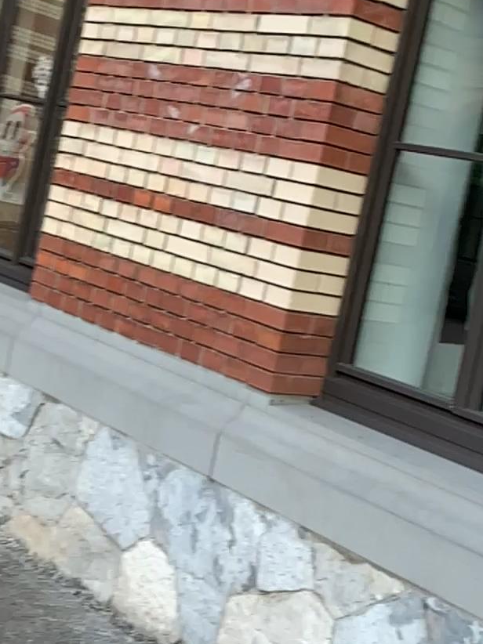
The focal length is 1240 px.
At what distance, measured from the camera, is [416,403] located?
404 cm

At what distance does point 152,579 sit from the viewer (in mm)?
4299

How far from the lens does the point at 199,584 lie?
415 centimetres

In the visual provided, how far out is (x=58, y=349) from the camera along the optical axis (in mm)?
4892

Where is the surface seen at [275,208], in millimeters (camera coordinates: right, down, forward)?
(115, -380, 4188)

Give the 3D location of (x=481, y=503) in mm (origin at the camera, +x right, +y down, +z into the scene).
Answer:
(643, 482, 3461)

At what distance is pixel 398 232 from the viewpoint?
4.52 metres

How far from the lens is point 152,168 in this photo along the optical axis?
4642 mm

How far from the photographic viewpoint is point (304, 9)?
13.5 ft

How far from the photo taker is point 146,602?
170 inches

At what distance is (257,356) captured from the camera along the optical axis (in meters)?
4.20
